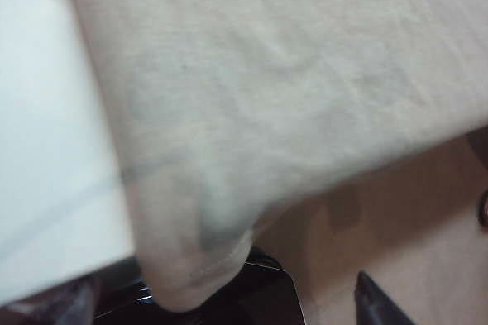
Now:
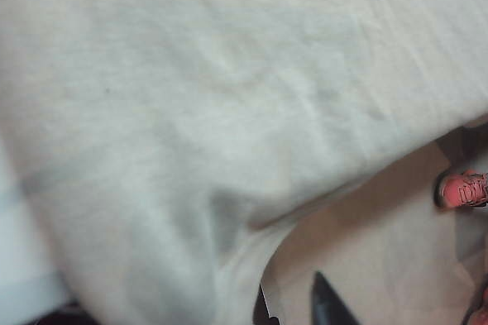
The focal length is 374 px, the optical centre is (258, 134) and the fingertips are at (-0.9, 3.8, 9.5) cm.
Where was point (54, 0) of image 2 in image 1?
out of view
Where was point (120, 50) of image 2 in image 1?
[195, 34]
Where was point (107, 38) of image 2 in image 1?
[185, 24]
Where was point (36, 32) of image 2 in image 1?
[132, 16]
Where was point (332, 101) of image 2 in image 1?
[374, 86]
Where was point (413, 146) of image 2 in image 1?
[453, 132]
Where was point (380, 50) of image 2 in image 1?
[419, 42]
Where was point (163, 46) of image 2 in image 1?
[228, 32]
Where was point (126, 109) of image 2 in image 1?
[199, 83]
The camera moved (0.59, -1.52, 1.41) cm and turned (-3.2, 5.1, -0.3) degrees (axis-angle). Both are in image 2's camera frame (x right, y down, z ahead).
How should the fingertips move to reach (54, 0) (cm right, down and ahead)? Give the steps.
Same point in image 1: out of view, so can't triangulate
Depth ≈ 8.7 cm
Right of the camera = (x - centre x) * depth / focal length = (54 - 258) * 8.7 / 374 = -4.7 cm
Down from the camera = (y - centre y) * depth / focal length = (0 - 134) * 8.7 / 374 = -3.1 cm
Offset = (right, down, depth) - fingertips = (-4.7, -3.1, 8.7) - (-0.9, 3.8, 9.5) = (-3.8, -6.9, -0.8) cm
If I closed now, would that point be between the fingertips? no
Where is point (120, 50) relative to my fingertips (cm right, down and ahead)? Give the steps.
Same point in image 1: (195, 34)
Lens distortion: small
Without the rotation = (195, 34) rotated by (3.2, -5.1, 0.3) degrees = (159, 9)
Shift in y = 9 - 50 = -41 px
Pixels from centre = 9 - 134 = -125 px
Depth = (focal length * move down - pixels from centre * move ahead) / shift = (374 * (-1.52) - (-125) * 1.41) / (-41) = (-568.48 - (-176.25)) / (-41) = -392.23 / (-41) = 9.6 cm
Right of the camera = (x - centre x) * depth / focal length = (120 - 258) * 9.6 / 374 = -3.5 cm
Down from the camera = (y - centre y) * depth / focal length = (50 - 134) * 9.6 / 374 = -2.2 cm
Offset = (right, down, depth) - fingertips = (-3.5, -2.2, 9.6) - (-0.9, 3.8, 9.5) = (-2.6, -6.0, 0.1) cm
If I closed now, would that point be between the fingertips? no
